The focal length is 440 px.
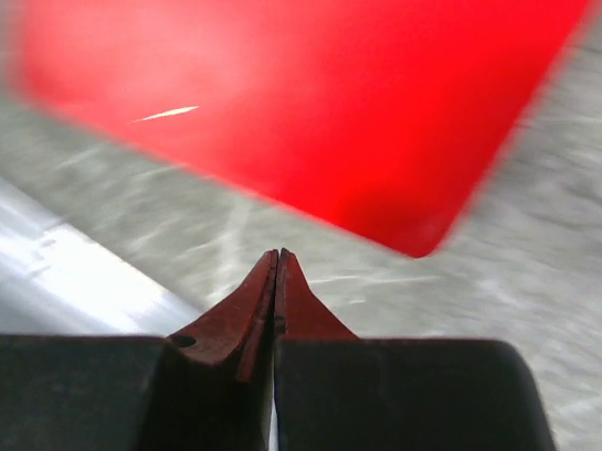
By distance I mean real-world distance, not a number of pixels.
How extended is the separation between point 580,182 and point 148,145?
0.692 feet

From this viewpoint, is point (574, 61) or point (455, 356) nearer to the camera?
point (455, 356)

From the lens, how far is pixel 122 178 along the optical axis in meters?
0.279

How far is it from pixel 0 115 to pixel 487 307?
0.334 m

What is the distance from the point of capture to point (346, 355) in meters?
0.034

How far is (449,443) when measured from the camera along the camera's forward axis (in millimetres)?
30

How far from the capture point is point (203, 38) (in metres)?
0.160

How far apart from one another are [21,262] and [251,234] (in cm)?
19.3

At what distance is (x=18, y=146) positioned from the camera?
28.6cm

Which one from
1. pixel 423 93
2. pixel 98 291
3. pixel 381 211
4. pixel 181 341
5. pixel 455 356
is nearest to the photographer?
pixel 455 356

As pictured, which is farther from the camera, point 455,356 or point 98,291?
point 98,291

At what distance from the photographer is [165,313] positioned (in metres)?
0.320

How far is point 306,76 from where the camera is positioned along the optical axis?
16.0cm

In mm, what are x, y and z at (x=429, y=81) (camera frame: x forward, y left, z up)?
(155, -46, 52)

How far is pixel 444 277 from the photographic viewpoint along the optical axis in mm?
260

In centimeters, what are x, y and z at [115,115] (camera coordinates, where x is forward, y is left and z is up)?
(17.9, 7.8, 4.7)

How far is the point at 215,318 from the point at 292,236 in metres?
0.181

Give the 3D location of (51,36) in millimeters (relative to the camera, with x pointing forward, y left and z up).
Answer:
(170, 101, 77)

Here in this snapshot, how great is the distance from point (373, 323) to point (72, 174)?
0.223 metres

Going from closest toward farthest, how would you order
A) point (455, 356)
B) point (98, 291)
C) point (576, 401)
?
point (455, 356), point (576, 401), point (98, 291)

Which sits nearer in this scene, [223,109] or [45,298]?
[223,109]

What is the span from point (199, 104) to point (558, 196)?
0.610ft

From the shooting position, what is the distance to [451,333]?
0.276 m
